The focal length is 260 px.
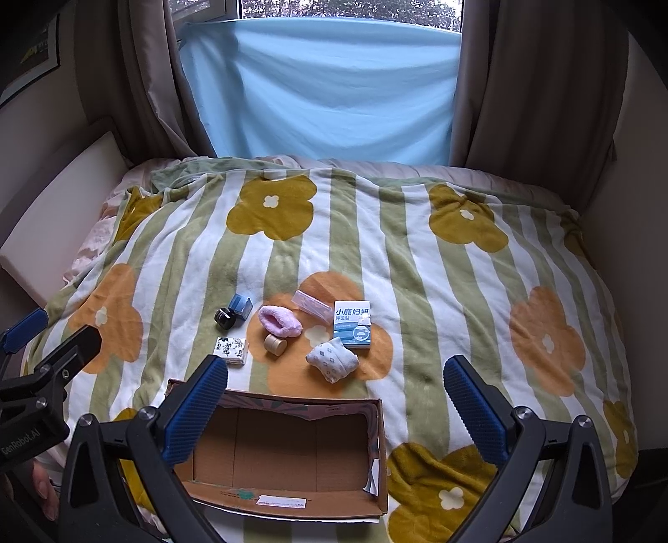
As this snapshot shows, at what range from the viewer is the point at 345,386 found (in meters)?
0.410

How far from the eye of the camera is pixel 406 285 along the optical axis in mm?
533

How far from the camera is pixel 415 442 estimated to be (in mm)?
337

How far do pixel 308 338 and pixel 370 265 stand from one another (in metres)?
0.211

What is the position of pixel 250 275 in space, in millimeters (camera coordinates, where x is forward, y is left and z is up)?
(539, 186, 22)

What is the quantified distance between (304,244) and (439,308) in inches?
12.90

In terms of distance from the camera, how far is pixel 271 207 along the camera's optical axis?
659 millimetres

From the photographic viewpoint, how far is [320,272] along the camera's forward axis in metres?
0.536

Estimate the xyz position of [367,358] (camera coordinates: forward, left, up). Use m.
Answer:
(0.435, -0.054, -0.127)

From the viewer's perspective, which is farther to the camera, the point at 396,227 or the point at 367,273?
the point at 396,227

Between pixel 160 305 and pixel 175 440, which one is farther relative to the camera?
pixel 160 305

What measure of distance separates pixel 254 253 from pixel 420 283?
1.221ft

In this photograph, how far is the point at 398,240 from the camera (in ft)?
2.010

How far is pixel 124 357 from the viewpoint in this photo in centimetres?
42.1

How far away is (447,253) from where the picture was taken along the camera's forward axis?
1.877 ft

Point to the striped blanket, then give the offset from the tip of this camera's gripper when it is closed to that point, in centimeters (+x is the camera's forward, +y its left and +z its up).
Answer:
[438, 292], offset (37.6, -20.9, 2.1)

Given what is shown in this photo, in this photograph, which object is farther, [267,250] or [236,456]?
[267,250]

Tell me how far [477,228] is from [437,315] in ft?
1.045

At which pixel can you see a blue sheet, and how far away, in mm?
(325, 92), 795 mm
